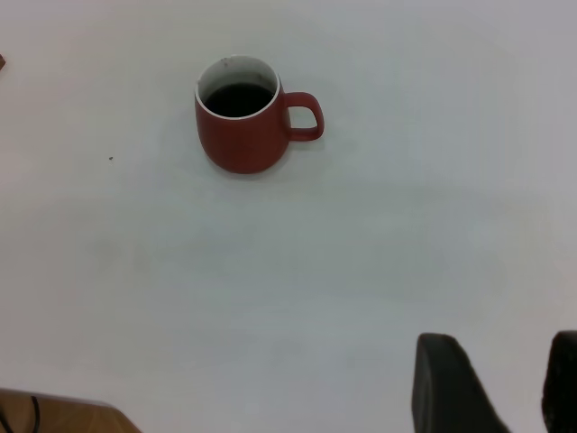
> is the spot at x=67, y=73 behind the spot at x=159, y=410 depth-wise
Yes
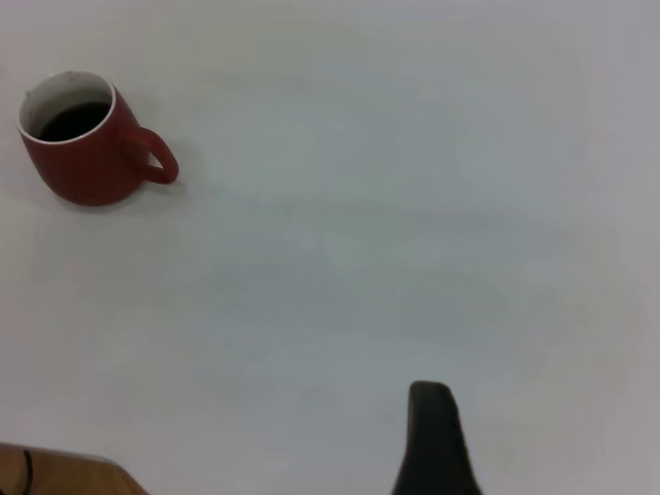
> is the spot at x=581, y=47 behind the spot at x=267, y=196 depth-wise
Yes
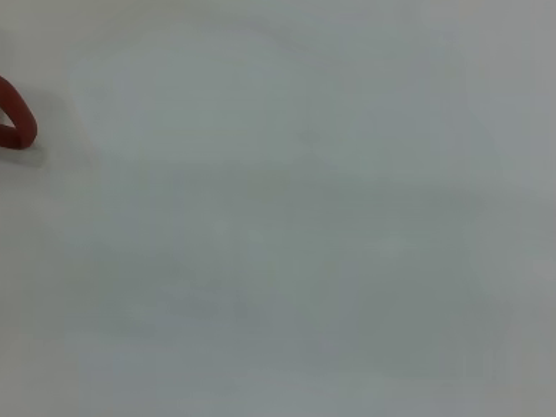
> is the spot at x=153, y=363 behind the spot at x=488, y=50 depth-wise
No
